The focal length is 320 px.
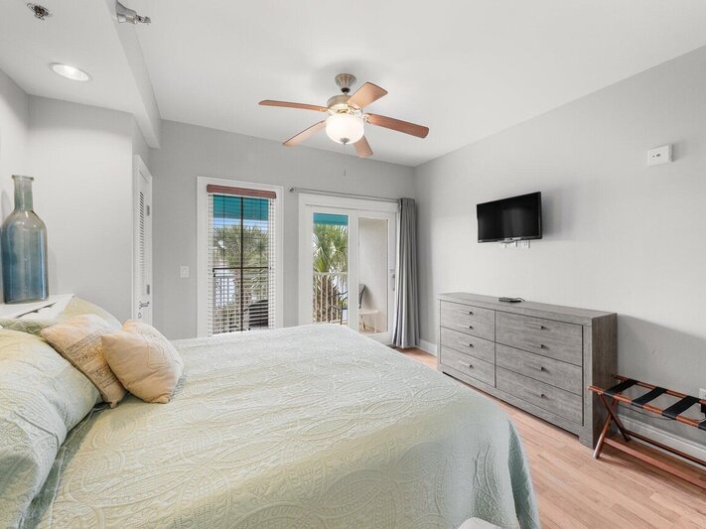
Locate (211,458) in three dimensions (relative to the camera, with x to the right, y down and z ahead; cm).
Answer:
(-41, 57, 96)

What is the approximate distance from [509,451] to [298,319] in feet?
9.26

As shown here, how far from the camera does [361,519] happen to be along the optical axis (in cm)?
94

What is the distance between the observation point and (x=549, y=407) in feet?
8.01

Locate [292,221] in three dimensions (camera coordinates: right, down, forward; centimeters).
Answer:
(-70, -50, 381)

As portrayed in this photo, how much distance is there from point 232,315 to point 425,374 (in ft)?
8.42

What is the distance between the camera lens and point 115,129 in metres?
2.33

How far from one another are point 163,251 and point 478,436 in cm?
319

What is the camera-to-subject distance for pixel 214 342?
215 cm

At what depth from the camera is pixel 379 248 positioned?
14.8 feet

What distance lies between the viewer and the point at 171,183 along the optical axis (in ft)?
10.7

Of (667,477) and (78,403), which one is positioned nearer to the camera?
(78,403)

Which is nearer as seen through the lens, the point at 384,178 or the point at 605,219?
the point at 605,219

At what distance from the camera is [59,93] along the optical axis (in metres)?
2.14

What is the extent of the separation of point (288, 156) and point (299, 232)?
35.3 inches

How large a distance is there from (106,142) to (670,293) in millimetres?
4021

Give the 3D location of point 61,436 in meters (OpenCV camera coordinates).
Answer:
(-0.80, 0.47, 0.91)

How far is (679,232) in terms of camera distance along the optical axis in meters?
2.06

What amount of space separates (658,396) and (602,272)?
3.02ft

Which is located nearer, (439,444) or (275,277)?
(439,444)

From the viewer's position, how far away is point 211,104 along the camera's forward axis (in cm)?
287

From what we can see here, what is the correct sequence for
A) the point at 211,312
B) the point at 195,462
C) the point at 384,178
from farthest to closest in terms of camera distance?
the point at 384,178
the point at 211,312
the point at 195,462

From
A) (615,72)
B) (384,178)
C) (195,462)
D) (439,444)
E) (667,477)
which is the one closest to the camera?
(195,462)
